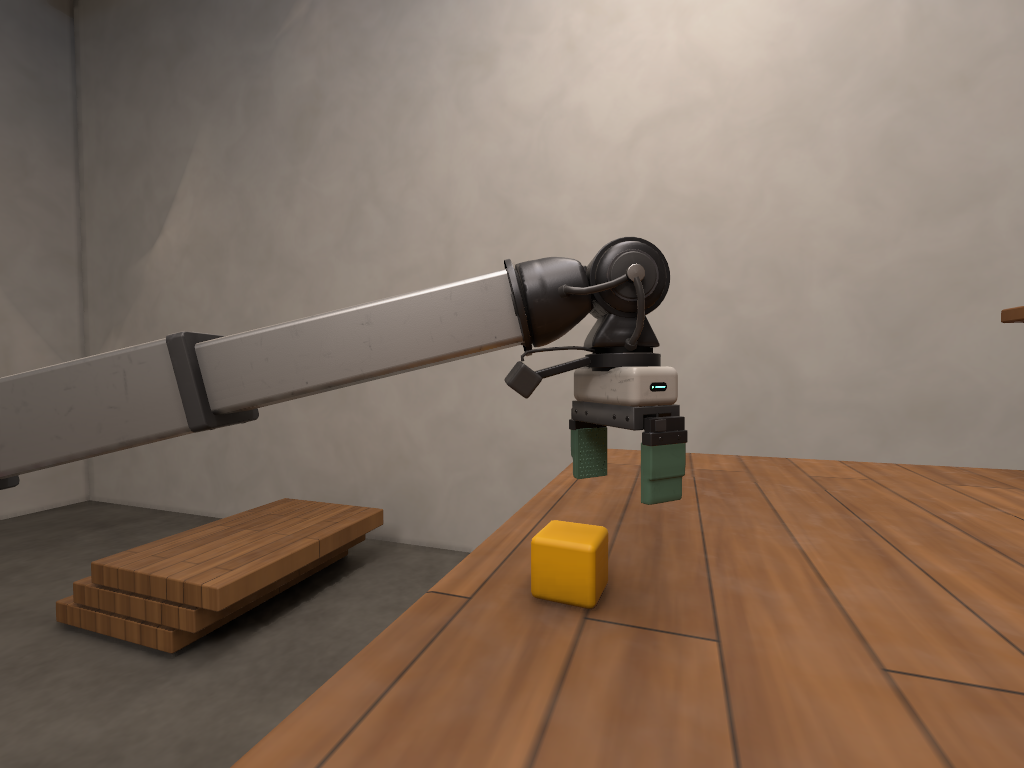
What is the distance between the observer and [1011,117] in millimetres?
1905

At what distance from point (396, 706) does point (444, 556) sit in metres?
2.585

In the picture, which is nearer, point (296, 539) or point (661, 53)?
point (296, 539)

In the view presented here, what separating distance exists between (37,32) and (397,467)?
437.1cm

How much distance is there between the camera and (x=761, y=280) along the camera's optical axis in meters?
2.222

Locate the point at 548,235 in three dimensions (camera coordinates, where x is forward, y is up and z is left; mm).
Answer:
(2556, 807, -198)

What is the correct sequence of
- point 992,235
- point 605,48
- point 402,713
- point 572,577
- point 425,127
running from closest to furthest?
1. point 402,713
2. point 572,577
3. point 992,235
4. point 605,48
5. point 425,127

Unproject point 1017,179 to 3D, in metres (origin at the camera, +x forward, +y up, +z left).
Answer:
(1.905, 0.828, -2.047)

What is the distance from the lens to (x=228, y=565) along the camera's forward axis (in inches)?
73.07

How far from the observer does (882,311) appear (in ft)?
6.786

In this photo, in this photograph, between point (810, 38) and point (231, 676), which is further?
point (810, 38)

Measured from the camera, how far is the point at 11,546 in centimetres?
289.6

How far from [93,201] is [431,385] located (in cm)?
338.7

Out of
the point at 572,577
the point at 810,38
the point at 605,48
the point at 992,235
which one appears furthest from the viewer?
the point at 605,48

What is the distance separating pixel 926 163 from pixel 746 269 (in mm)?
793

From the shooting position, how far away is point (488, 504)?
2.724 meters

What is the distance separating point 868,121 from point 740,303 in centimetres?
91.8

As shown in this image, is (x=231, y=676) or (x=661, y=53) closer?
(x=231, y=676)

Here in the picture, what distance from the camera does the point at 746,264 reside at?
7.351 ft

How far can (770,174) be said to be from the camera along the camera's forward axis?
2195 mm

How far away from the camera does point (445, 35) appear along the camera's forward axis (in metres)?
2.721

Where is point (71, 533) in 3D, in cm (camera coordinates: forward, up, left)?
(312.3, -99.3, 292.5)

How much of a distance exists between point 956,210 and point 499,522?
257.0cm
